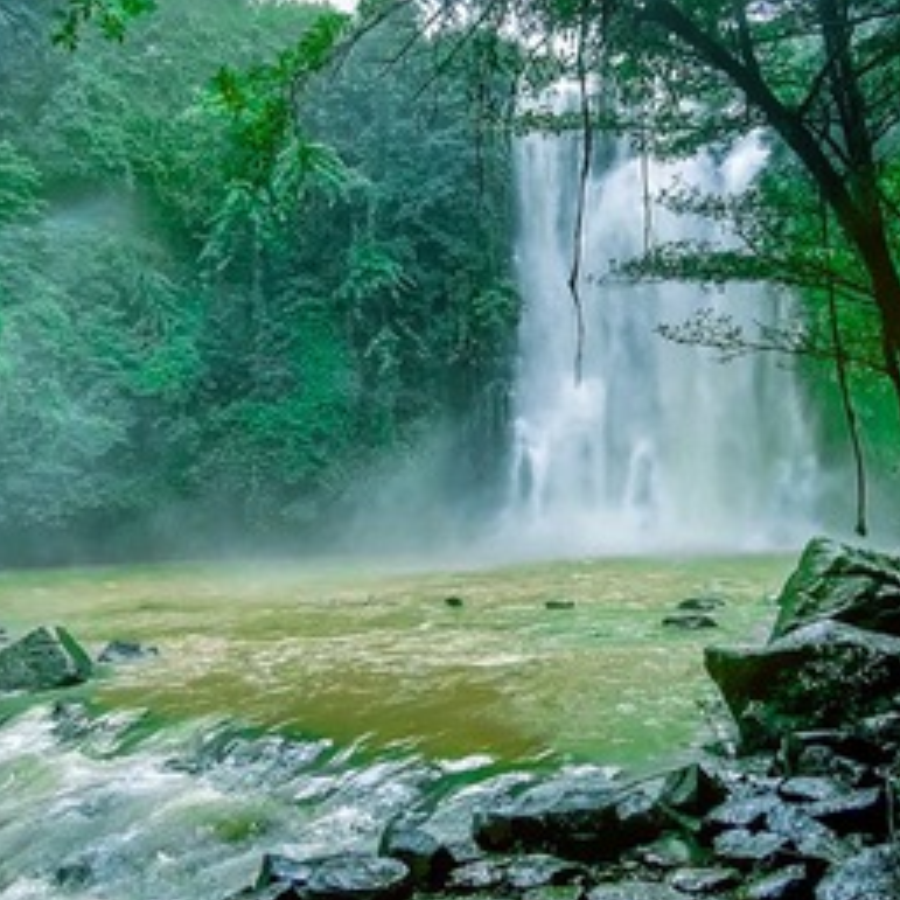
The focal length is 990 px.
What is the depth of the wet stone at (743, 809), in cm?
317.8
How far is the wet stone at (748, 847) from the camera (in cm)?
291.6
